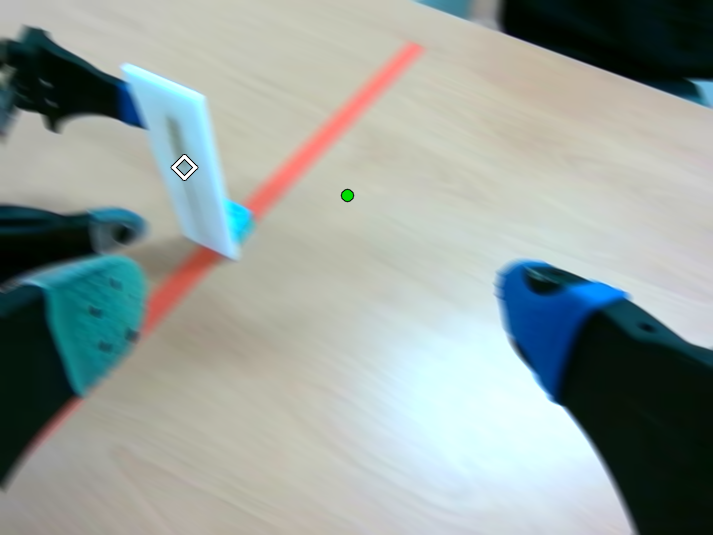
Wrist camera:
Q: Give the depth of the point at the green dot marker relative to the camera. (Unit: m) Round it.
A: About 0.40 metres from the camera.
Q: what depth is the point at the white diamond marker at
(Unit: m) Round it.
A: Approximately 0.28 metres.
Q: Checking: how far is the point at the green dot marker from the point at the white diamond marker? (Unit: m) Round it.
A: Roughly 0.16 metres.
